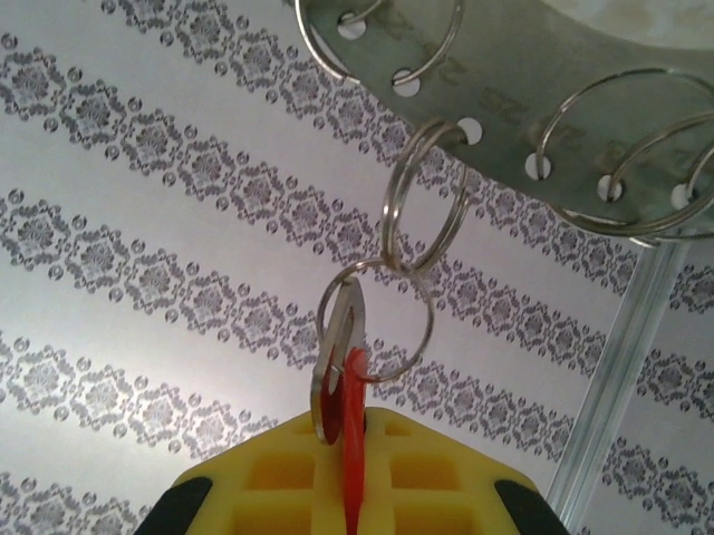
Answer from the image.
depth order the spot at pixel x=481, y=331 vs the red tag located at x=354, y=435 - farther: The spot at pixel x=481, y=331.
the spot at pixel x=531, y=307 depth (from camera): 61.5 centimeters.
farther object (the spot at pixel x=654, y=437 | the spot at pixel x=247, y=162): The spot at pixel x=654, y=437.
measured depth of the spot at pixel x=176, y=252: 47.4 centimeters.
